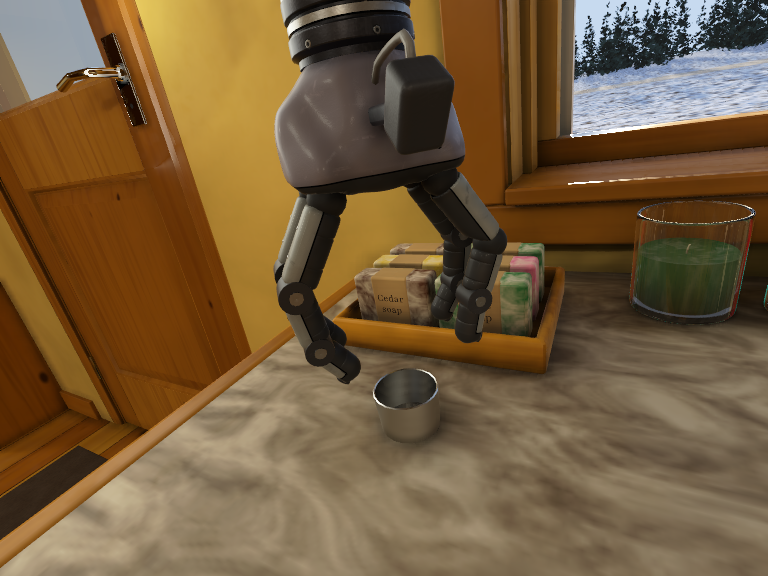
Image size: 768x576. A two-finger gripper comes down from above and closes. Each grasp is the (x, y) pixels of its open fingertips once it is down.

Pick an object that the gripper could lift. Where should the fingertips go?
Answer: [[363, 421], [456, 406]]

